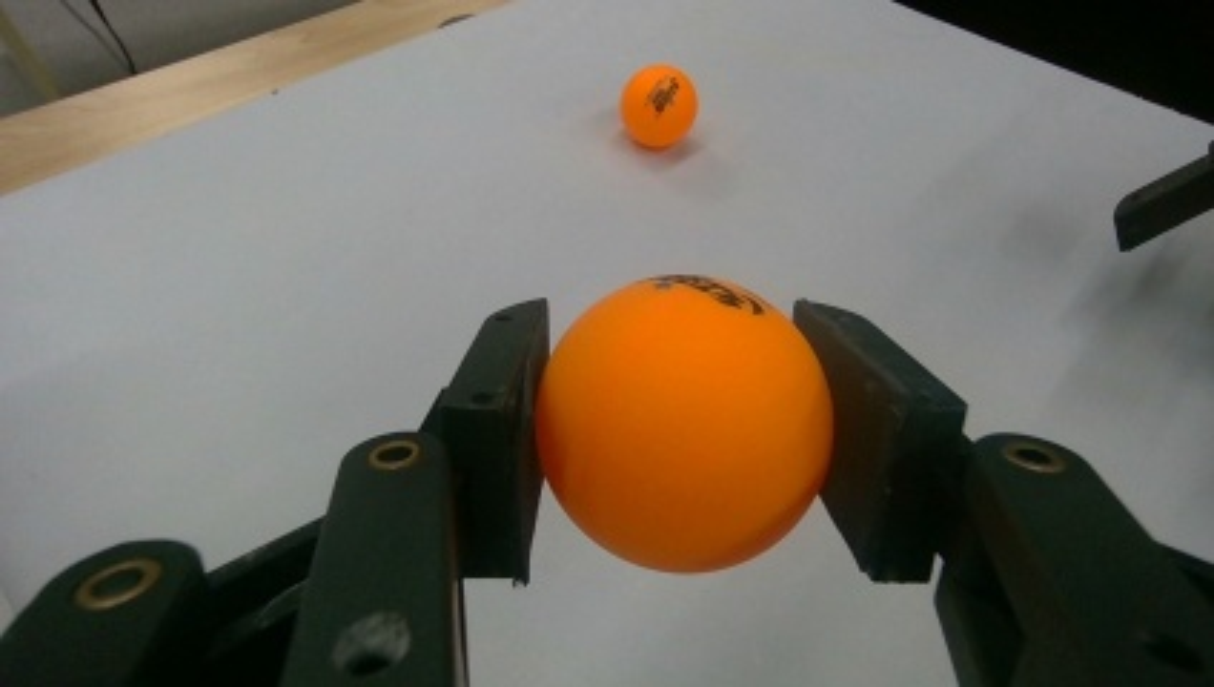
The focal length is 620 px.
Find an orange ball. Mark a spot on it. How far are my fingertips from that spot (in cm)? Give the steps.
Where the fingertips would meet: pixel (662, 354), depth ~ 11.2 cm
Orange ball: pixel (659, 104), depth ~ 30.5 cm
Ahead = object depth - fingertip depth = 30.5 - 11.2 = 19.3 cm
Right of the fingertips ~ 1.6 cm
Down from the fingertips ~ -12.0 cm
Distance = sqrt(ahead**2 + right**2 + down**2) = sqrt(19.3**2 + 1.6**2 + (-12.0)**2) = 22.8 cm
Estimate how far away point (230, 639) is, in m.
0.061
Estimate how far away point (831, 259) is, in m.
0.292
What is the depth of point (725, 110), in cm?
36.0
